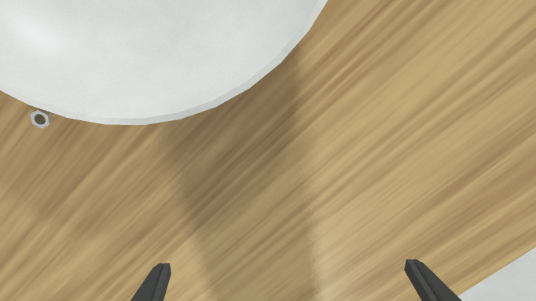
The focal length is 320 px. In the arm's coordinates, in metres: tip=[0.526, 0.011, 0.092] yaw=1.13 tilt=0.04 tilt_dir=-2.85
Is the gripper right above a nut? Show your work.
Nut: at (39, 121)
Spot straight below the gripper: (272, 134)
Offset right in the image ≈ -0.134 m
Offset up in the image ≈ 0.010 m
Image right, in the arm's axes = (cos(yaw), sin(yaw)) = (cos(1.13), sin(1.13)) = (0.427, 0.904)
Image up, in the arm's axes = (-sin(yaw), cos(yaw)) = (-0.904, 0.427)
Move = offset right × image right + offset up × image up = -0.134 × (0.427, 0.904) + 0.010 × (-0.904, 0.427) = (-0.066, -0.117) m
Target = tip + move = (0.526, 0.011) + (-0.066, -0.117) = (0.460, -0.106) m
Length of the move = √((-0.066)² + (-0.117)²) = 0.134 m
Lined up (within 0.02 m)? 0.134 ≥ 0.02, so no
